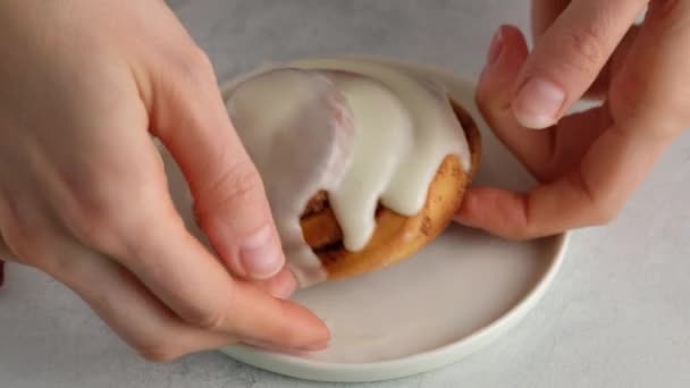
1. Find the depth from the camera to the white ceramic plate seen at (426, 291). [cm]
about 46.0 cm
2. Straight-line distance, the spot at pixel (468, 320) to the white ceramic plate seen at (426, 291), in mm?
about 20 mm
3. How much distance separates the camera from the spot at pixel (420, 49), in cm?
about 58.6 cm
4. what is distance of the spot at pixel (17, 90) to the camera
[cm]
about 36.5 cm
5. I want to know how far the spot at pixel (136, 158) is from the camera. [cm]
about 36.6 cm
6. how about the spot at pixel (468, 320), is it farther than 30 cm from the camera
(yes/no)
yes
